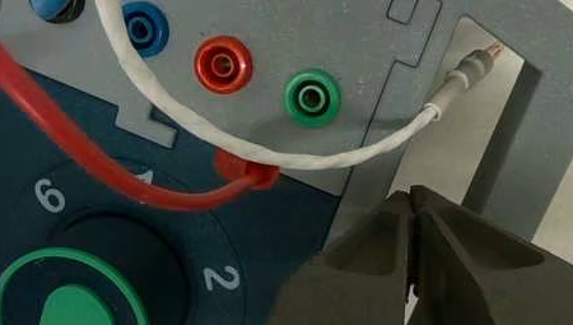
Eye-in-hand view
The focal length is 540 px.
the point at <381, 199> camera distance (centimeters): 13.5
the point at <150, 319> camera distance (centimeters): 14.2
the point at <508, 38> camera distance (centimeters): 11.4
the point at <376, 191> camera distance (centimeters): 13.5
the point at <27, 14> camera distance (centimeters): 14.7
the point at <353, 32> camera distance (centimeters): 12.4
